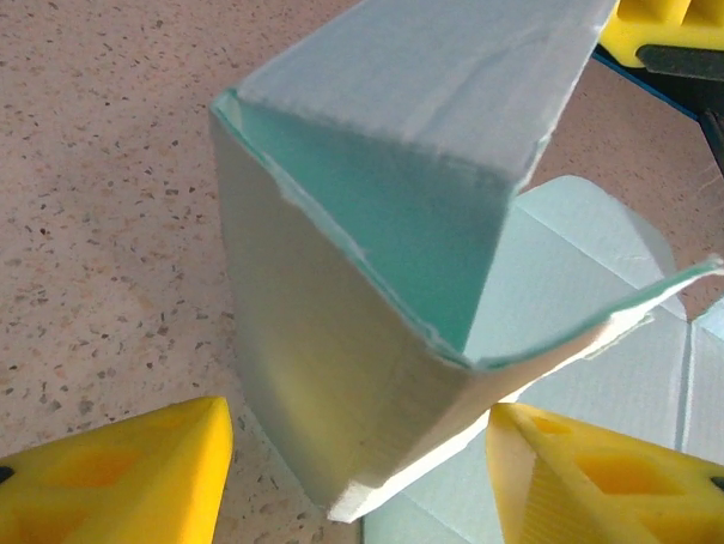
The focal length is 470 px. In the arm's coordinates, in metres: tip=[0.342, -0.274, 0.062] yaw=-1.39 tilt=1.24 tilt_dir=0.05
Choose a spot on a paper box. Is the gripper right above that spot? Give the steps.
Paper box: at (317, 378)
Going straight down, the gripper lands at: (324, 461)
Gap right in the picture: about -0.013 m
Gap up in the picture: about 0.000 m
Picture right, in the arm's axes = (cos(yaw), sin(yaw)) = (cos(-1.39), sin(-1.39)) = (0.180, -0.984)
Picture up, in the arm's axes = (-sin(yaw), cos(yaw)) = (0.984, 0.180)
Move = gap right * picture right + gap up * picture up = -0.013 * (0.180, -0.984) + 0.000 * (0.984, 0.180) = (-0.002, 0.013) m
Goal = tip + move = (0.342, -0.274) + (-0.002, 0.013) = (0.340, -0.261) m
Length of the move = sqrt((-0.002)^2 + 0.013^2) = 0.013 m
Lined up (within 0.02 m)? 0.013 < 0.02, so yes
